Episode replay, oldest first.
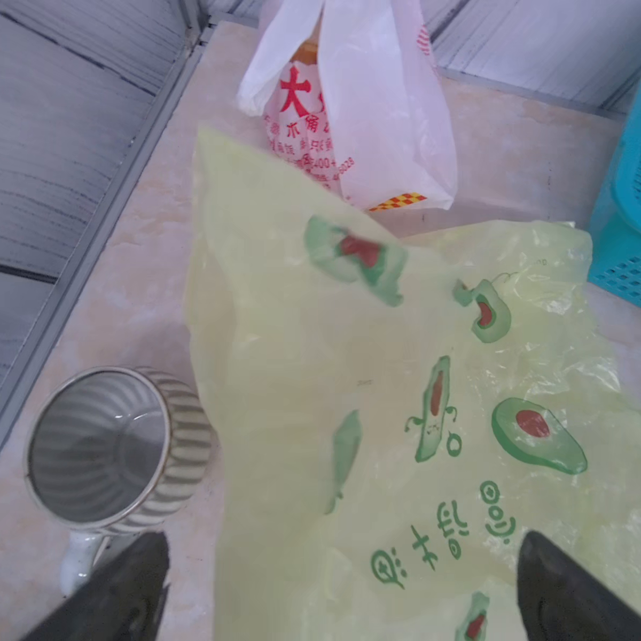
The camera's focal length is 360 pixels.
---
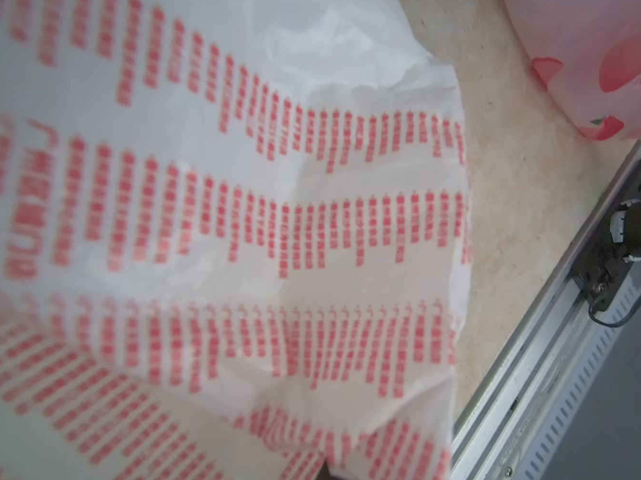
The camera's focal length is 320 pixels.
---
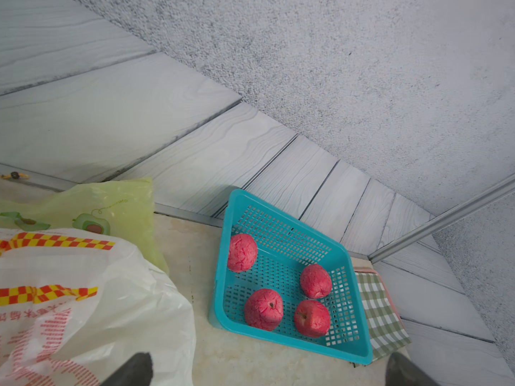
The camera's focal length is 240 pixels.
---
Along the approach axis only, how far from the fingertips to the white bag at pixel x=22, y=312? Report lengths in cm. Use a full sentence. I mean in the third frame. The gripper's remaining advance to be level with the white bag at pixel x=22, y=312 is 9.2 cm.
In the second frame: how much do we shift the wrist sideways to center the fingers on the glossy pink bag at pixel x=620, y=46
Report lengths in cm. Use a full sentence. The lateral move that lines the hand up with the glossy pink bag at pixel x=620, y=46 is 21.3 cm to the right.
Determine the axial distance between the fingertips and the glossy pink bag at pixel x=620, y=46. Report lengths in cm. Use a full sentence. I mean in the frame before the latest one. The gripper's remaining advance to be level with the glossy pink bag at pixel x=620, y=46 is 26.1 cm.
